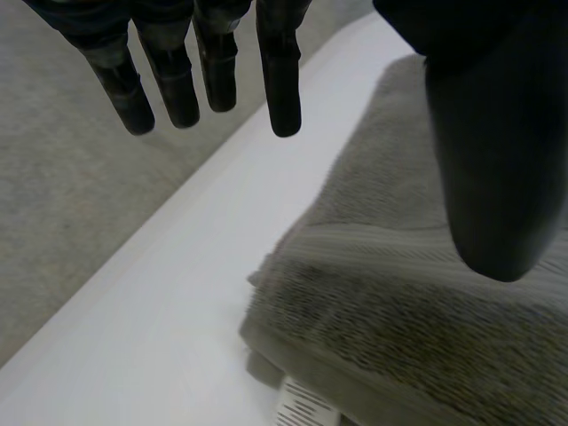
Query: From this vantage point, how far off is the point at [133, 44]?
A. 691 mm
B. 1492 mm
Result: A. 691 mm
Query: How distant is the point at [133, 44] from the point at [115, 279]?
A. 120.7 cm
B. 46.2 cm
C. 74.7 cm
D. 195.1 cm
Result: B. 46.2 cm
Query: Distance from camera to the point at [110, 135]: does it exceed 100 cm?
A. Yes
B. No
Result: B. No
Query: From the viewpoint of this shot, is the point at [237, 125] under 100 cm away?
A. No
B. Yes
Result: B. Yes
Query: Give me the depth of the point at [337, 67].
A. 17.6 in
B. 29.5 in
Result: B. 29.5 in
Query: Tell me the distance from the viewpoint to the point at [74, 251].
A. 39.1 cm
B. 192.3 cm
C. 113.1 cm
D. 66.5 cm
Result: D. 66.5 cm
